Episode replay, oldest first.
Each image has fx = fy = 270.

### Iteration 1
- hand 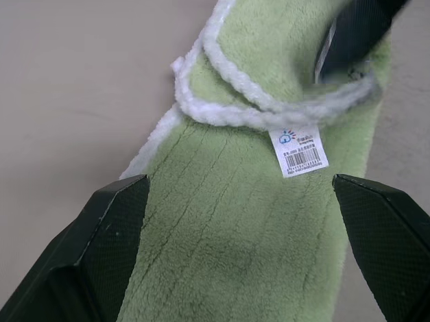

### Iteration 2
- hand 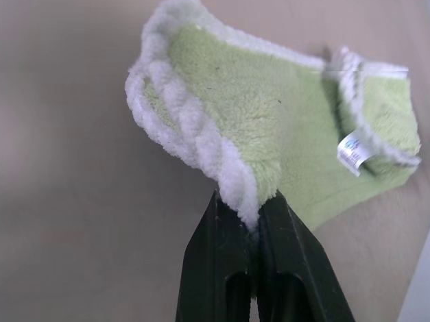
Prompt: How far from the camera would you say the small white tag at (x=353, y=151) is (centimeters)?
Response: 18.3

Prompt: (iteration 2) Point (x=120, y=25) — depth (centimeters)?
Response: 11.7

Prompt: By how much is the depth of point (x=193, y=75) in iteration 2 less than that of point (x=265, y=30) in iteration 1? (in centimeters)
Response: 5.6

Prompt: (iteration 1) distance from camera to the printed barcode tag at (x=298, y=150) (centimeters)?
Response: 13.9

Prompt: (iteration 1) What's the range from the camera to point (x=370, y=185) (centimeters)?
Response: 8.1

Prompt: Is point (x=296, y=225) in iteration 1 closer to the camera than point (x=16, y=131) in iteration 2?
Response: No

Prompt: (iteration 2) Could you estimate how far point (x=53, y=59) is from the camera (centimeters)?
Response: 10.6

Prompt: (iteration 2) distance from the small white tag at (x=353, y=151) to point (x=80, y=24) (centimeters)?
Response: 17.4

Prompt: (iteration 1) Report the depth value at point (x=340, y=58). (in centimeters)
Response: 13.4

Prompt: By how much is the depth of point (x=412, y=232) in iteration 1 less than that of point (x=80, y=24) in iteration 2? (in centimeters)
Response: 5.3

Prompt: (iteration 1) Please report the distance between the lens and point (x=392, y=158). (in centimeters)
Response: 15.7

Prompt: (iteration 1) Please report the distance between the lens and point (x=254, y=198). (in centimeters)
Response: 13.1

